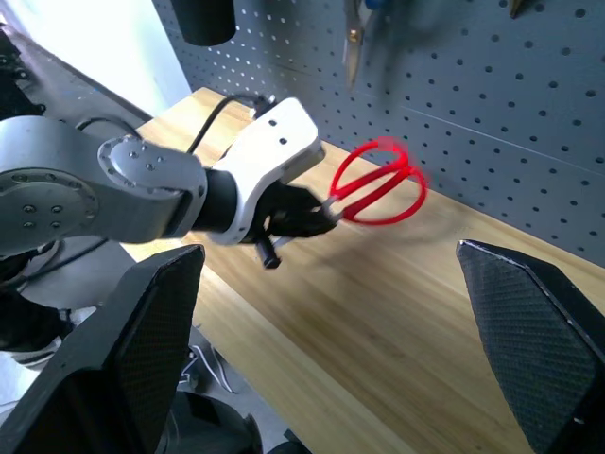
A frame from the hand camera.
In this image, the depth of the surface at (554,114) is roughly 0.306 metres.
In this image, the depth of the surface at (411,410) is roughly 0.309 metres.
In this image, the depth of the surface at (582,310) is roughly 0.065 metres.
In this image, the depth of the surface at (48,217) is roughly 0.196 metres.
In this image, the depth of the surface at (382,374) is roughly 0.332 metres.
In this image, the depth of the surface at (72,179) is roughly 0.193 metres.
